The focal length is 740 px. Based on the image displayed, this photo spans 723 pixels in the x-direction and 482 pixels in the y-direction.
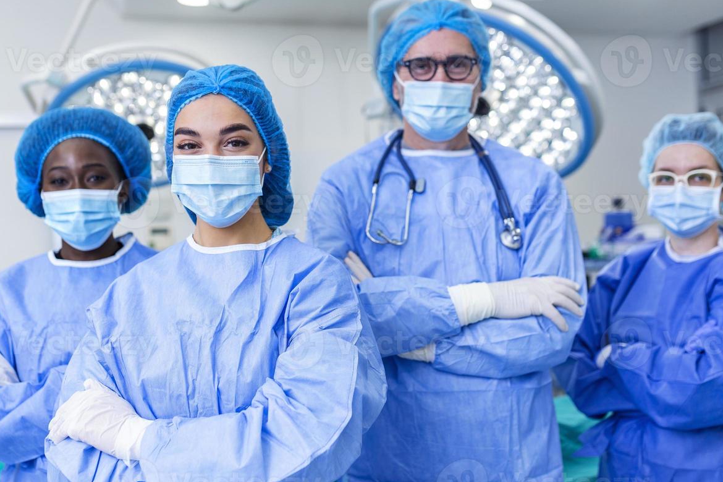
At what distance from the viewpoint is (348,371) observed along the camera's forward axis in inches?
40.5

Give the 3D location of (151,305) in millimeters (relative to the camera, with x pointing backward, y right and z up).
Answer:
(-1138, -325, -100)

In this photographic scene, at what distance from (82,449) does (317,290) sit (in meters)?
0.40

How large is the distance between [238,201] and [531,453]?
0.81 m

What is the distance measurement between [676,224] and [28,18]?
2.87 meters

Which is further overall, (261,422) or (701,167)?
(701,167)

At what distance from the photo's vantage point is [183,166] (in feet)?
3.74

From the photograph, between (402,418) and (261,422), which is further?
(402,418)

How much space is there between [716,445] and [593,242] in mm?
2295

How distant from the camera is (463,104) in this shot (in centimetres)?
160

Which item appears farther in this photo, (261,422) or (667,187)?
(667,187)

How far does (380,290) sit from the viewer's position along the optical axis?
1.45 meters

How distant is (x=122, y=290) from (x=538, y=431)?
881 mm

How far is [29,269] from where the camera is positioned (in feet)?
5.14

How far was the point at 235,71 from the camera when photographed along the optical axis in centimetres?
115

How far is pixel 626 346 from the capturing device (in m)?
1.82

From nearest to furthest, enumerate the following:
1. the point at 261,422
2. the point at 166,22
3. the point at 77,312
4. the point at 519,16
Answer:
the point at 261,422 < the point at 77,312 < the point at 519,16 < the point at 166,22

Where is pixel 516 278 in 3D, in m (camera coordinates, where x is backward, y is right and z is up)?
(-1.56, 0.33, -0.08)

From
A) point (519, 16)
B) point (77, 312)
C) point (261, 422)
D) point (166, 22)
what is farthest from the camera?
point (166, 22)

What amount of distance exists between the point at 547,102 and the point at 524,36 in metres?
0.24

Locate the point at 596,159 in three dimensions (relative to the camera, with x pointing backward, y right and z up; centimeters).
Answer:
(-400, 126, 44)

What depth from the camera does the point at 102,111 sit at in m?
1.61

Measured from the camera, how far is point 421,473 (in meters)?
1.51
